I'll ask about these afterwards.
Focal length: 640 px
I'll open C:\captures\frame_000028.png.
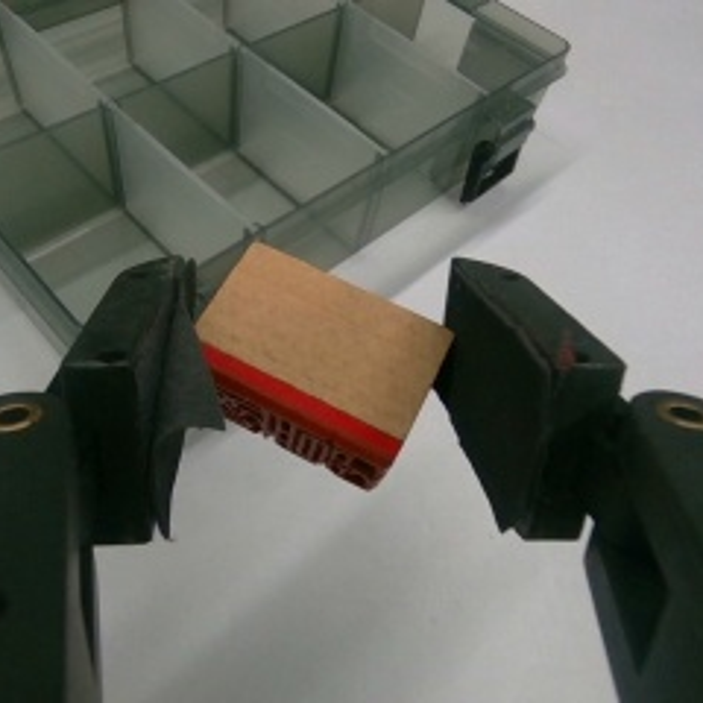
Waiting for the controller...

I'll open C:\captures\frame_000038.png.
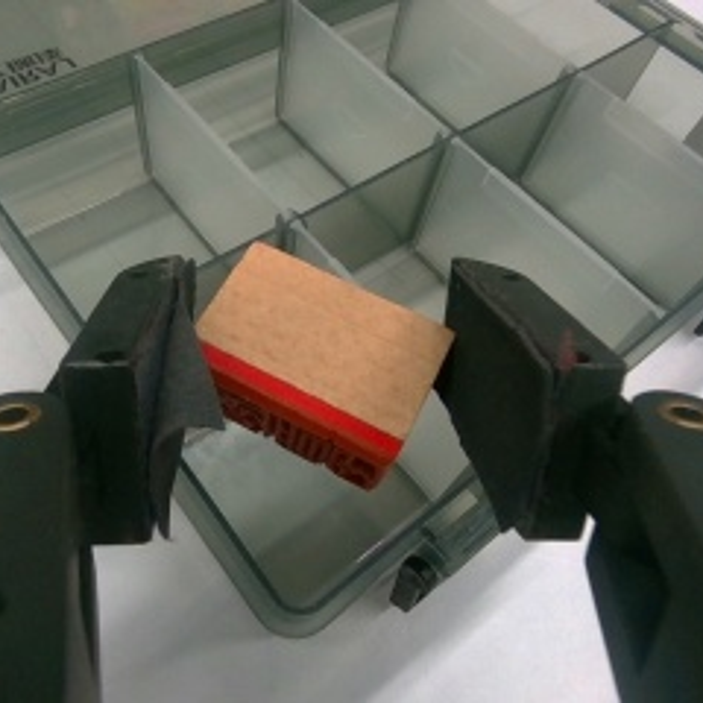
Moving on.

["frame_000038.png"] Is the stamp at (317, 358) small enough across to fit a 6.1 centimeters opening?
Yes
